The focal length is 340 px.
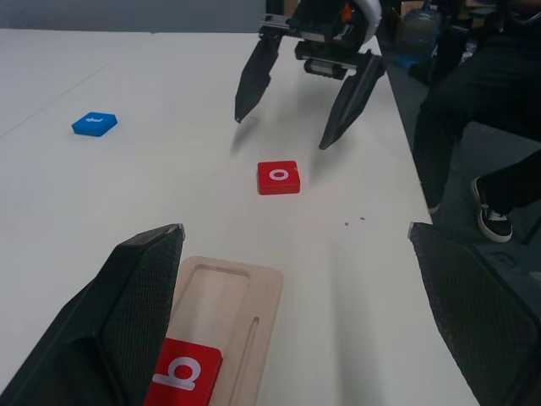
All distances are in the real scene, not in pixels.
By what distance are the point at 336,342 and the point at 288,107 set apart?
0.250m

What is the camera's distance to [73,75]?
449 mm

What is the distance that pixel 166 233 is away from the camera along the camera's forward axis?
0.093m

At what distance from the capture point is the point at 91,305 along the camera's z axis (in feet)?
0.201

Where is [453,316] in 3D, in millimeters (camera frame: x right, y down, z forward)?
(43, 28, 80)

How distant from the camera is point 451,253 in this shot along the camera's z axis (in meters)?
0.081

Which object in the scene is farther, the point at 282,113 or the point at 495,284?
the point at 282,113

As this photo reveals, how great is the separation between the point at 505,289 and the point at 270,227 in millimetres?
165

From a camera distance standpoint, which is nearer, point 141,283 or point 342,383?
point 141,283

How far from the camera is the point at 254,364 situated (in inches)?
6.00

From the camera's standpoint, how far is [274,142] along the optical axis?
0.300m

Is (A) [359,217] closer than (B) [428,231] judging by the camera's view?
No

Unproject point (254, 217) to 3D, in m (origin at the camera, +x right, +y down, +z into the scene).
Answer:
(-0.012, 0.012, 0.229)

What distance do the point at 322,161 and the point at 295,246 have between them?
3.77 inches

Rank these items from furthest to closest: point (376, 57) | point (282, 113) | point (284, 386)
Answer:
point (282, 113), point (376, 57), point (284, 386)

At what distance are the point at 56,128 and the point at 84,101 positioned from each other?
6.7 centimetres

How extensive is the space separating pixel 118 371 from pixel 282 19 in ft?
0.872

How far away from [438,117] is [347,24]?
892 millimetres

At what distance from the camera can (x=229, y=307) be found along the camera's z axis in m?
0.176

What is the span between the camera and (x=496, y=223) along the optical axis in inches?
44.80

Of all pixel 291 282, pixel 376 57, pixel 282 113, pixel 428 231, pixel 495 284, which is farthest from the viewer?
pixel 282 113

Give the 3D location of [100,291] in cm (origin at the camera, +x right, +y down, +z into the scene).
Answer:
(-3.3, 1.8, 6.4)

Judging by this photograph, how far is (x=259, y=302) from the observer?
0.178 meters
